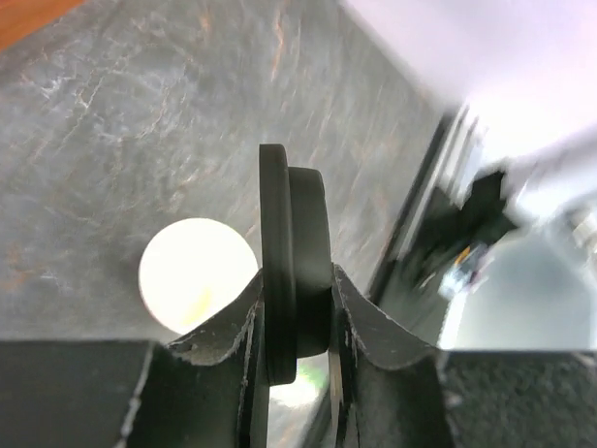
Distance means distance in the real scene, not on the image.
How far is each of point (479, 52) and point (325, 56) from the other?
27.9 centimetres

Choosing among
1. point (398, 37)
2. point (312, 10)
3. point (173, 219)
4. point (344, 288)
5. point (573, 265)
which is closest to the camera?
point (344, 288)

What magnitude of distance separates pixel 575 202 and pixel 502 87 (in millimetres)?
357

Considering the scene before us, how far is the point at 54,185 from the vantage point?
0.339 metres

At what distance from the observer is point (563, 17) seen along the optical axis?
1.837 feet

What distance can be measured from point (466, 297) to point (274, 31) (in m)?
0.492

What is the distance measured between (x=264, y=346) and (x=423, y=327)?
459mm

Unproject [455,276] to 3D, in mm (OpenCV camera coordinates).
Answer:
(242, 81, 578)

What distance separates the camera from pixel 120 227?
1.172 ft

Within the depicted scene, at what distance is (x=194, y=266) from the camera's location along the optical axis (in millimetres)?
301

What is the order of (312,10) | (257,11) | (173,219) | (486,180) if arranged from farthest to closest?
(312,10)
(257,11)
(486,180)
(173,219)

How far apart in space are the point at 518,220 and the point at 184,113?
0.407 m

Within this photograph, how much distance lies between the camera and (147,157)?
39.1 cm

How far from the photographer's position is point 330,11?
2.067 feet

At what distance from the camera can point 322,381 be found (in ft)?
1.370

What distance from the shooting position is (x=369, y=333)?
8.2 centimetres

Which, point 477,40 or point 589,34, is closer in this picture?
point 589,34

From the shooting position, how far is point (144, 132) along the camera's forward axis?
0.397 metres

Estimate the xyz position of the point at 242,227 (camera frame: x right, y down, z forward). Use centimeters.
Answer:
(-6.2, 0.4, 42.4)

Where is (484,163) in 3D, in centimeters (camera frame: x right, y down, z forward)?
(36.5, -11.9, 73.7)

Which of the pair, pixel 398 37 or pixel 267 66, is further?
pixel 398 37

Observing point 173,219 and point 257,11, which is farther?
point 257,11

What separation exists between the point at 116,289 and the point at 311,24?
484 mm
